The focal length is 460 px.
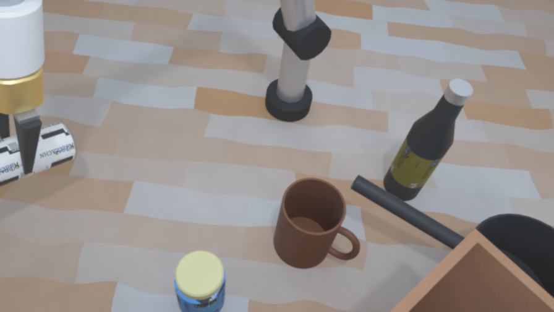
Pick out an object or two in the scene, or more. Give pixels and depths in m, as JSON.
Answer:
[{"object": "jar", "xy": [200, 282], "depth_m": 0.534}, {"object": "bottle", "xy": [426, 143], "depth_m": 0.630}, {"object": "mug", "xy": [311, 215], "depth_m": 0.692}]

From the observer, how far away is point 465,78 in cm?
92.9

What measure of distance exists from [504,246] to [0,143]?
709 mm

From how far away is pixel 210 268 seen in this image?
1.787 ft

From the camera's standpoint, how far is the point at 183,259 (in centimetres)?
54.8

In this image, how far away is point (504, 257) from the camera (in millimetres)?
455

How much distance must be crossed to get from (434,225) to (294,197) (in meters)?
0.190

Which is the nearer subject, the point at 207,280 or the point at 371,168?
the point at 207,280

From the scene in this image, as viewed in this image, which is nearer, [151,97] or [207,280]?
[207,280]

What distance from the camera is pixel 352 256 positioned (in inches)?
24.34

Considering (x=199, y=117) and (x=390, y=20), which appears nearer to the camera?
(x=199, y=117)

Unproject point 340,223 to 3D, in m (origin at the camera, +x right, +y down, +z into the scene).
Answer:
(0.080, 0.085, 0.581)

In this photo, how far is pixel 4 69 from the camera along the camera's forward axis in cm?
43.9

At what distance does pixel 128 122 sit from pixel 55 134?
19.5cm

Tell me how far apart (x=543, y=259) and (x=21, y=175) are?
0.716 m

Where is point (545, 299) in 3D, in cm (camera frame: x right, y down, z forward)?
(25.3, 13.5, 43.3)

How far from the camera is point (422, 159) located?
652mm

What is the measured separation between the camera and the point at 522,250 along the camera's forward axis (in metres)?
0.686
